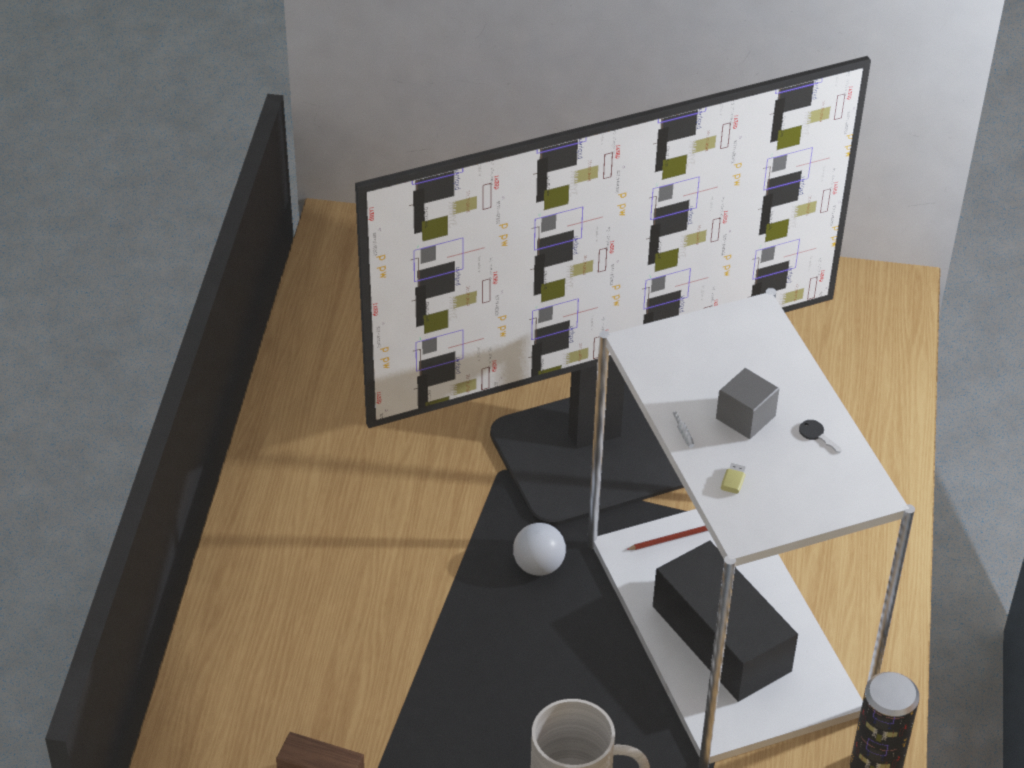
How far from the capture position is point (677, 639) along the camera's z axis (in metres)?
2.46

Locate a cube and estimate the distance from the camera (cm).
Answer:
(747, 403), 220.1 cm

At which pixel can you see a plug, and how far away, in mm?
(733, 478), 2181 mm

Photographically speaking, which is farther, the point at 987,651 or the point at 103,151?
the point at 103,151

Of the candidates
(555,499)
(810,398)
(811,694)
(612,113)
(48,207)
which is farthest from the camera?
(48,207)

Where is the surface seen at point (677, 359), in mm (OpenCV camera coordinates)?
(163, -24, 2297)

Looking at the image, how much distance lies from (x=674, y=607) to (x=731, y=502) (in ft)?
0.97

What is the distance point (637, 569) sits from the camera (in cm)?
251.9

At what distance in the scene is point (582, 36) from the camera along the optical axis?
8.847ft

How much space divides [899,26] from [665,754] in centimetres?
86.7

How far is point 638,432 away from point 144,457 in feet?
1.89

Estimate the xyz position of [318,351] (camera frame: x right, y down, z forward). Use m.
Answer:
(-0.229, -0.039, 2.758)

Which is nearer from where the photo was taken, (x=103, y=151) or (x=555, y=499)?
(x=555, y=499)

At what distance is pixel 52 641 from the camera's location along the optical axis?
11.010ft

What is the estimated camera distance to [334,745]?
7.574 feet

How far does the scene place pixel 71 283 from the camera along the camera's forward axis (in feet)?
12.69

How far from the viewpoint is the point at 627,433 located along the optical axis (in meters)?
2.66

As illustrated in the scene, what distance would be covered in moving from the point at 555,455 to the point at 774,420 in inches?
17.51

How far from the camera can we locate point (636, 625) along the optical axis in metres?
2.47
